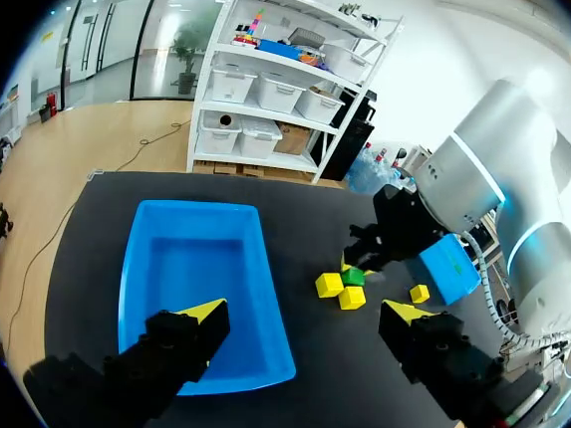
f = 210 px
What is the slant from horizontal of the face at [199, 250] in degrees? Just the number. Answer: 1
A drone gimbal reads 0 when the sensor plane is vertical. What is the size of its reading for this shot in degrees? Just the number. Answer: 42
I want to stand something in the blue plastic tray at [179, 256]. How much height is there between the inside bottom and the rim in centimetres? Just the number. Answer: 7.2
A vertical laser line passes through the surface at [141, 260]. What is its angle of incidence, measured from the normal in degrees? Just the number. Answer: 86
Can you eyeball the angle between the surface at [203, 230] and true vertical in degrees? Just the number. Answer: 2
